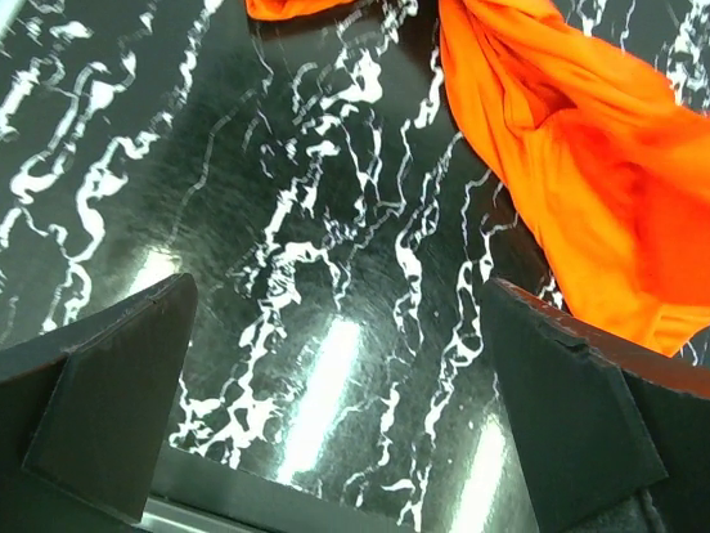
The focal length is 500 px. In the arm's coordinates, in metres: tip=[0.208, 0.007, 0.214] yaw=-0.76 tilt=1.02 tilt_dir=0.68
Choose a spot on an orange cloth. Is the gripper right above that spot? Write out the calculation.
Orange cloth: at (630, 186)
Spot straight below the gripper: (279, 295)
Gap right in the picture ≈ 0.255 m
Gap up in the picture ≈ 0.085 m
Picture right, in the arm's axes = (cos(yaw), sin(yaw)) = (cos(-0.76), sin(-0.76)) = (0.725, -0.689)
Picture up, in the arm's axes = (-sin(yaw), cos(yaw)) = (0.689, 0.725)
Move = gap right · picture right + gap up · picture up = 0.255 · (0.725, -0.689) + 0.085 · (0.689, 0.725) = (0.243, -0.114) m
New position = tip + move = (0.208, 0.007) + (0.243, -0.114) = (0.451, -0.107) m
Distance to move = √(0.243² + (-0.114)²) = 0.268 m
Lined up (within 0.02 m)? 0.268 ≥ 0.02, so no
